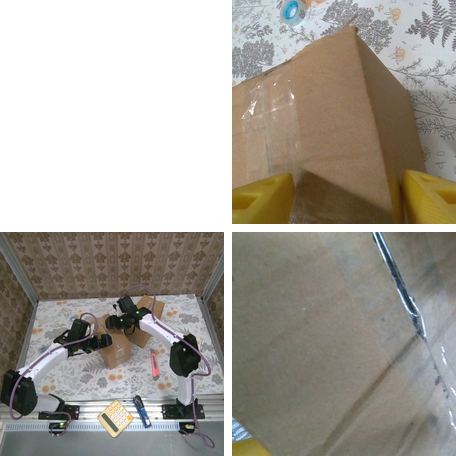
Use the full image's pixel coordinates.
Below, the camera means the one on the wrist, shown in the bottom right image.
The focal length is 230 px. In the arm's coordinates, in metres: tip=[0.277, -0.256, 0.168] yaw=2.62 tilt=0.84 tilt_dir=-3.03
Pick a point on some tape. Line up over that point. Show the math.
Tape: pixel (453, 415)
Going straight down, the gripper lands at: (376, 443)
Offset right in the image ≈ 0.036 m
Offset up in the image ≈ 0.008 m
Image right, in the arm's axes = (cos(yaw), sin(yaw)) = (cos(2.62), sin(2.62)) = (-0.867, 0.498)
Image up, in the arm's axes = (-sin(yaw), cos(yaw)) = (-0.498, -0.867)
Move = offset right * image right + offset up * image up = 0.036 * (-0.867, 0.498) + 0.008 * (-0.498, -0.867) = (-0.035, 0.011) m
New position = tip + move = (0.277, -0.256) + (-0.035, 0.011) = (0.242, -0.245) m
Distance to move = sqrt((-0.035)^2 + 0.011^2) = 0.037 m
Already lined up (within 0.02 m)? 0.037 >= 0.02, so no
